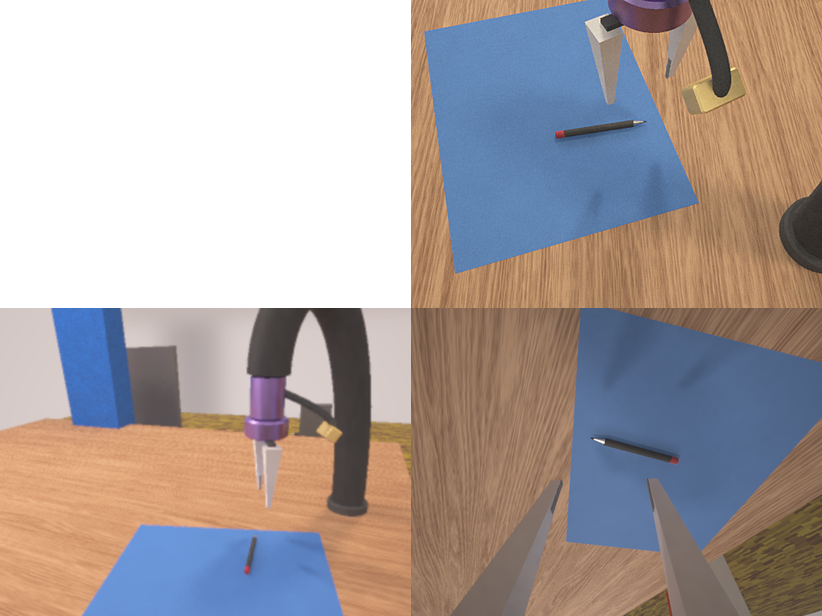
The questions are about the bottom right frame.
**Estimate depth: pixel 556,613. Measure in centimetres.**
Estimated at 66.7 centimetres.

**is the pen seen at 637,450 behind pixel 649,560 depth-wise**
No

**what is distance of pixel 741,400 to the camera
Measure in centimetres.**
Pixel 741,400 sits about 21.2 centimetres away.

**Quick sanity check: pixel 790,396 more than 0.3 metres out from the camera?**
No

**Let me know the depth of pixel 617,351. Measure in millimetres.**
Roughly 184 millimetres from the viewpoint.

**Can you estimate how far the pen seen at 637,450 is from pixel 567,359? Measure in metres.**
It's about 0.131 metres.

